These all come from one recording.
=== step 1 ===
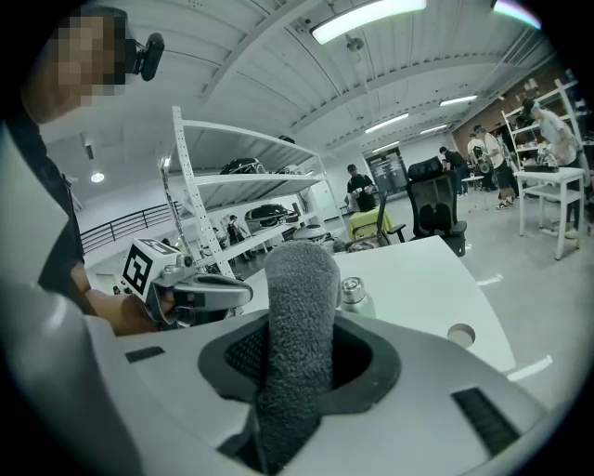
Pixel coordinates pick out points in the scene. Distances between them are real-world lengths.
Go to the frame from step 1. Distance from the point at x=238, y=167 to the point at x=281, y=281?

110.6 centimeters.

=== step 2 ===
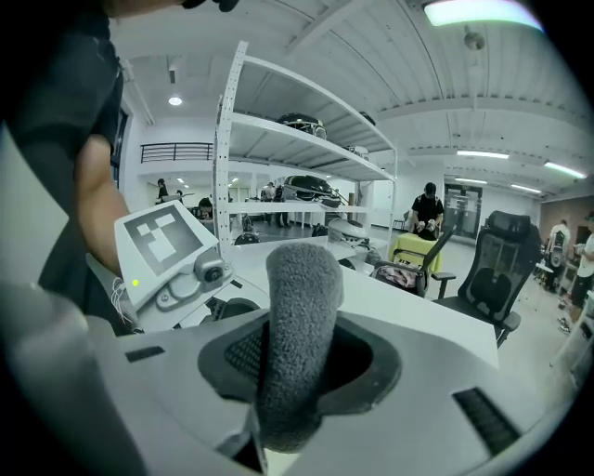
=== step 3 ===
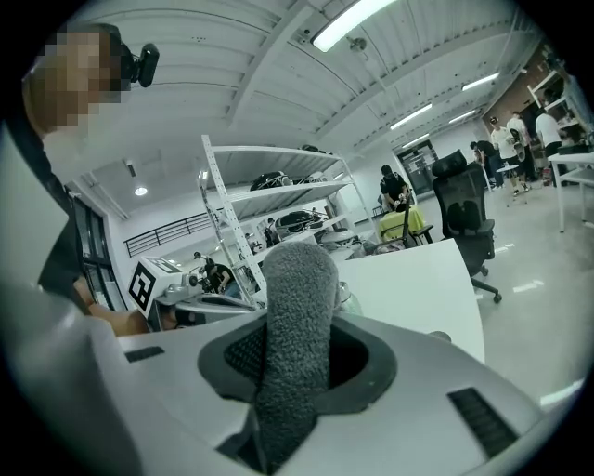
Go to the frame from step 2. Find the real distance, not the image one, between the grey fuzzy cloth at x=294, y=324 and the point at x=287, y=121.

103.6 centimeters.

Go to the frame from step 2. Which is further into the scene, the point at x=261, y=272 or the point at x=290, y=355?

The point at x=261, y=272.

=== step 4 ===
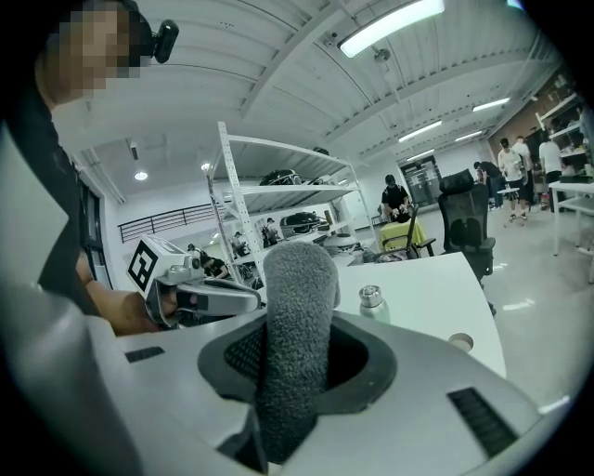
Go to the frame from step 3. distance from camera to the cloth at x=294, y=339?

6.4 centimeters.

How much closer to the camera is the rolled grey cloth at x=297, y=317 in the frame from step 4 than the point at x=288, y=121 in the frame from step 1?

228.4 centimeters.

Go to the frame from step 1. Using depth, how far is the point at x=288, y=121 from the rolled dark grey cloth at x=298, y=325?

332.9 centimeters.

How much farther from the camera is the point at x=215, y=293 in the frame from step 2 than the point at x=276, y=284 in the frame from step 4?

4.4 centimeters.

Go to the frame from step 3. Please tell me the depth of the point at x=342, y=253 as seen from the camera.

155.4 centimeters.

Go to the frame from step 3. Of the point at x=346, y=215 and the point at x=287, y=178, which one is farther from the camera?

The point at x=346, y=215.

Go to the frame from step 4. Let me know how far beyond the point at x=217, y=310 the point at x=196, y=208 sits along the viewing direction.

547.7 centimeters.

